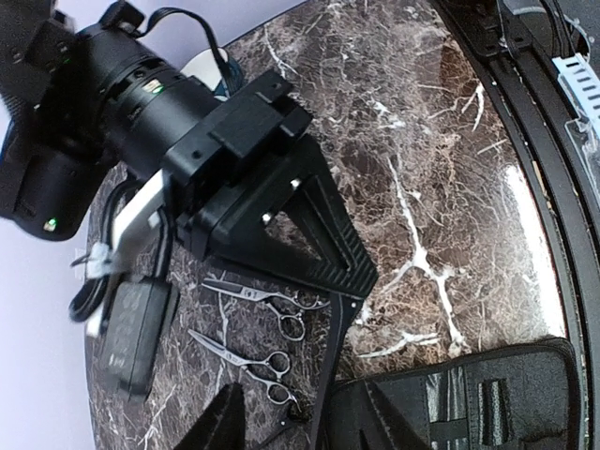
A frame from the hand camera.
the dark flat block at (134,323) depth (from camera) - 107 millimeters.
camera proximity the spot at pixel (111,430) vs the spot at pixel (405,303) - The spot at pixel (405,303).
camera depth of the spot at pixel (493,248) - 229 millimeters.
